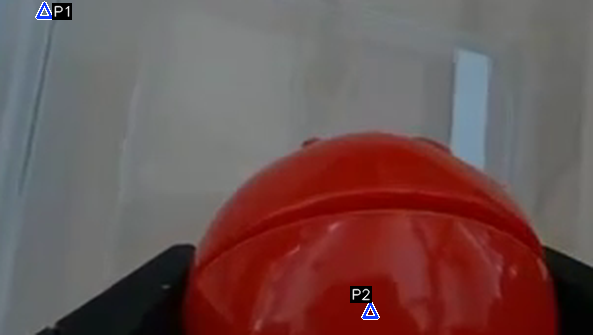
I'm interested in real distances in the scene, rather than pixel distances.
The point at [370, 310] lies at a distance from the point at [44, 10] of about 156 millimetres.
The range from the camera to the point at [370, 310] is 81 millimetres.
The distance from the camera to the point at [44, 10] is 193 millimetres.
